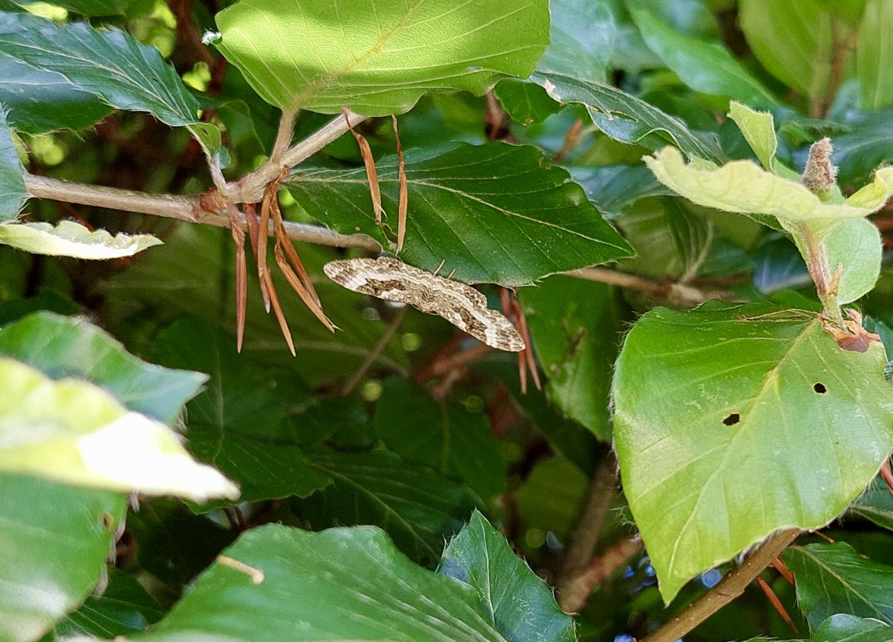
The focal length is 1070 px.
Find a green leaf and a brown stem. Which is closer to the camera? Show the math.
Green leaf: pixel (473, 212), depth ≈ 16.3 cm
Brown stem: pixel (586, 534), depth ≈ 24.6 cm
Depths: 16.3 < 24.6
Closer: green leaf
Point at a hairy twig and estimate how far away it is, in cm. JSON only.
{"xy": [178, 209], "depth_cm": 15.3}
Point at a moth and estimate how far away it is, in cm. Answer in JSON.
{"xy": [427, 296], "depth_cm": 16.7}
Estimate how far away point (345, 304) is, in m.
0.257
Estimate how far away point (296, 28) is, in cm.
13.0
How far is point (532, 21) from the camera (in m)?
0.130
